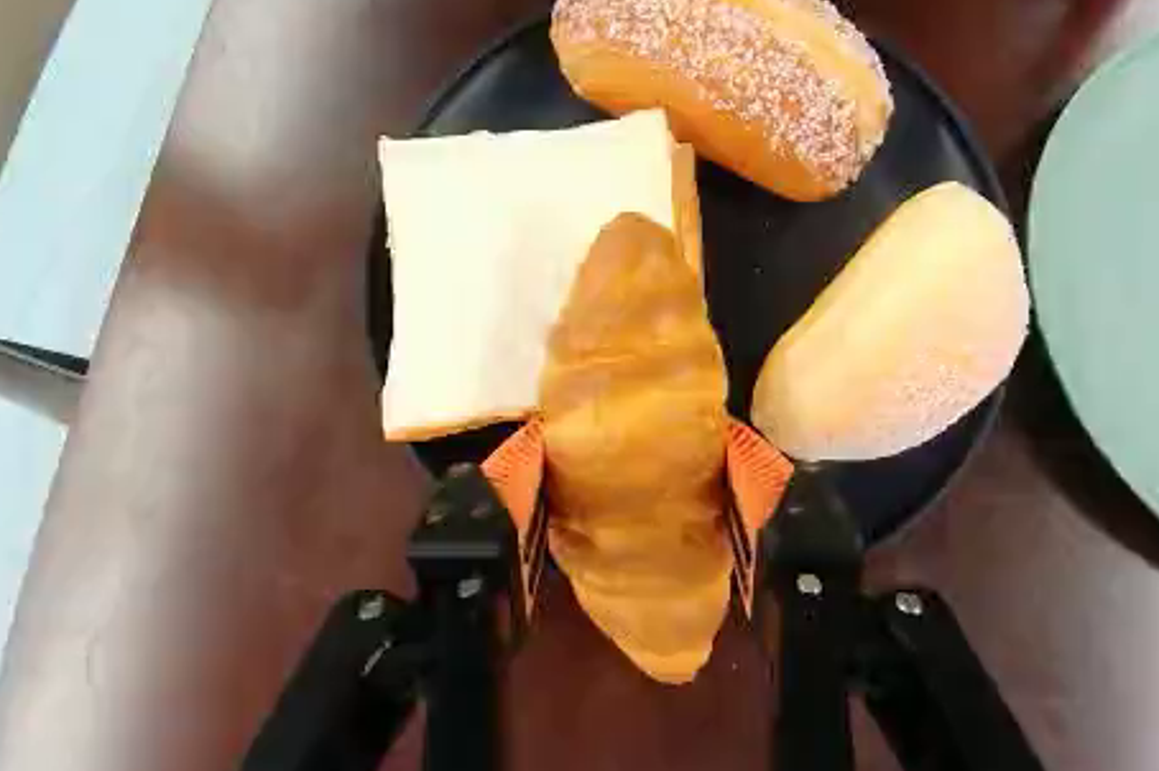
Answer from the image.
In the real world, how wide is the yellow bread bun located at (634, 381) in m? 0.049
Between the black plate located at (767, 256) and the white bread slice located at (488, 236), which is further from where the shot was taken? black plate
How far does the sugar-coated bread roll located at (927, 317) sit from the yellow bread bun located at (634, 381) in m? 0.099
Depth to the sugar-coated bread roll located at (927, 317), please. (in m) 0.193
